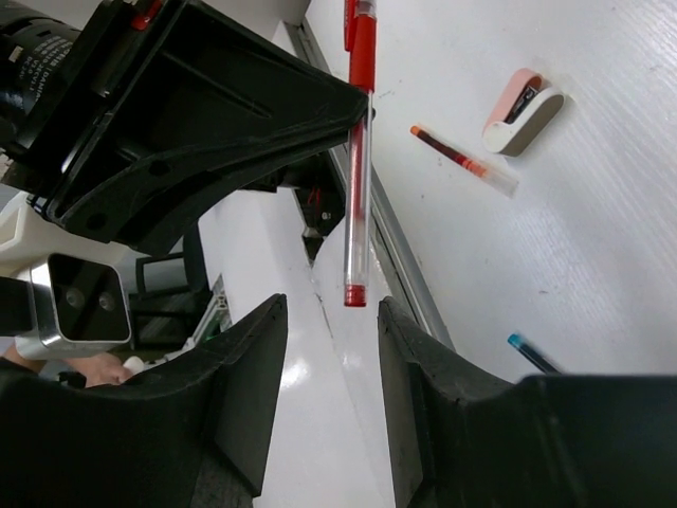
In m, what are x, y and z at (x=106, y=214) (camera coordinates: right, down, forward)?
(-0.091, -0.014, 0.155)

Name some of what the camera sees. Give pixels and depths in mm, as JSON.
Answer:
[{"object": "orange-tipped marker", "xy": [462, 159], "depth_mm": 388}]

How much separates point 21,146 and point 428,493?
0.166 metres

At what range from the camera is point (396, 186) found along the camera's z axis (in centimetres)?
47.3

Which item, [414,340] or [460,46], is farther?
[460,46]

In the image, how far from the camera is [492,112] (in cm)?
34.1

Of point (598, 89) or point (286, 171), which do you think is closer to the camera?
point (598, 89)

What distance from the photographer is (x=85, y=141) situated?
0.487 ft

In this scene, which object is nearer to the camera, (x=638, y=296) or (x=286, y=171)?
(x=638, y=296)

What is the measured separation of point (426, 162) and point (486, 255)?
0.399ft

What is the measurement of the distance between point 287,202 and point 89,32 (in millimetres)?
545

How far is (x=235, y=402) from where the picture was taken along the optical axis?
0.281 ft

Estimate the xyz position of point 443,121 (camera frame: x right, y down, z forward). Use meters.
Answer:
(0.096, -0.130, 0.414)

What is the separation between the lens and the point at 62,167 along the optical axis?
0.491 ft

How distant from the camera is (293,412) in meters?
0.678

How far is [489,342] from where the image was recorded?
1.218 feet

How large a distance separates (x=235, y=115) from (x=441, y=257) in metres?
0.301

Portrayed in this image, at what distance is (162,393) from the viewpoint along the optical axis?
6.1 cm
